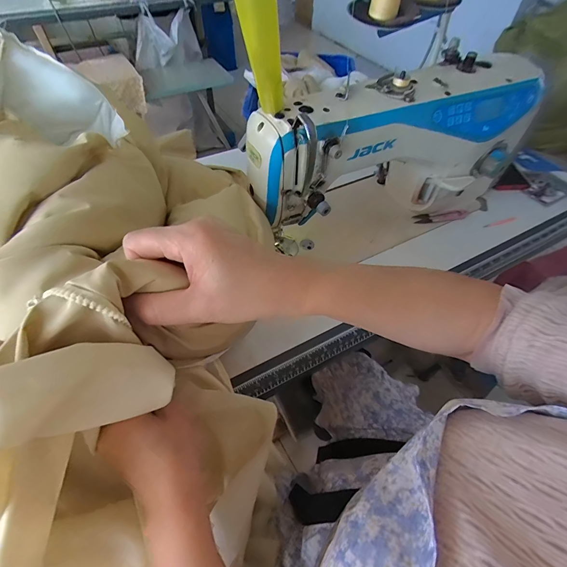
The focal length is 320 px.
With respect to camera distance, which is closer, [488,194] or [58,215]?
[58,215]

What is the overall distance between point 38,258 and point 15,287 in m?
0.024

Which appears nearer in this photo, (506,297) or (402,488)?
(402,488)

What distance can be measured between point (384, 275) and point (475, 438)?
0.450 feet

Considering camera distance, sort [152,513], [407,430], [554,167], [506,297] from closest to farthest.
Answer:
[152,513] → [506,297] → [407,430] → [554,167]

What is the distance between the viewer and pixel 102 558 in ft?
0.818

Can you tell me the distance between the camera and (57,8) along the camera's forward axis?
1391 millimetres

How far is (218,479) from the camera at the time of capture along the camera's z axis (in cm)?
34.5

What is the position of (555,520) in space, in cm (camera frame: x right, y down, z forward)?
(14.6, 12.7, 17.3)

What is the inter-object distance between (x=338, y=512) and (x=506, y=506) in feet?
0.826

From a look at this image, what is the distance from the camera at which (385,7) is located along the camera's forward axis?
1.986 ft

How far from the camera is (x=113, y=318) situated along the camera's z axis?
17.8cm

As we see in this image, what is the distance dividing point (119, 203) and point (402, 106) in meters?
0.352

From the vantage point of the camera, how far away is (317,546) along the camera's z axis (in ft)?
1.199

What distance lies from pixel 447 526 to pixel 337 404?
401mm

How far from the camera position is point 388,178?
63.2cm

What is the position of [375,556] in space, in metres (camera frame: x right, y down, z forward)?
(0.057, 0.168, 0.199)

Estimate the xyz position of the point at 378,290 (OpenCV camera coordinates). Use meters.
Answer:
(0.079, 0.006, 0.269)

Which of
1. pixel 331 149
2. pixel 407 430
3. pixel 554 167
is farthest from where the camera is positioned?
pixel 554 167

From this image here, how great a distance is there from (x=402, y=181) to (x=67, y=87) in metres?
0.517

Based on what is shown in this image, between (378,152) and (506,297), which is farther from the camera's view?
(378,152)

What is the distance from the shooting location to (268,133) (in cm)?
37.5

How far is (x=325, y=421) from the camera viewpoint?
0.641m
